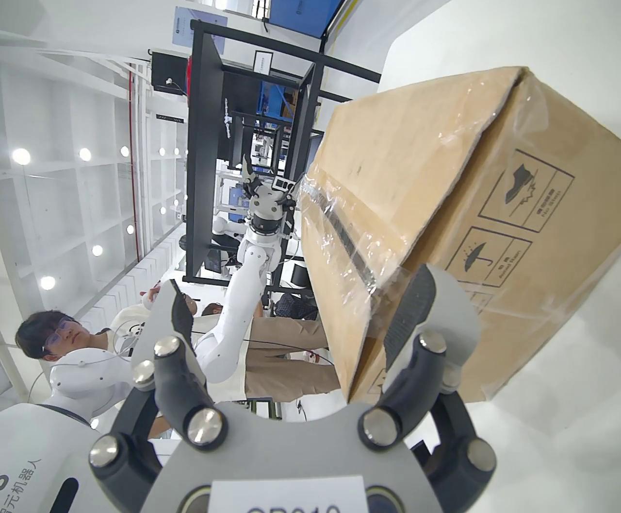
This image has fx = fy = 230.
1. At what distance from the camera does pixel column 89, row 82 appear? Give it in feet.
The distance from the camera to pixel column 89, row 82 comes out to 11.3 feet.
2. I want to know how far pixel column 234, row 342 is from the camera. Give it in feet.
In camera coordinates, pixel column 234, row 342 has a depth of 1.8 feet.
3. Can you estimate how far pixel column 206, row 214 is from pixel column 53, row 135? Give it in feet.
From pixel column 53, row 135 to pixel column 206, row 214 it is 14.7 feet.
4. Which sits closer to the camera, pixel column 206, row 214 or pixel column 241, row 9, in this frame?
For pixel column 206, row 214 versus pixel column 241, row 9, closer to the camera is pixel column 206, row 214.
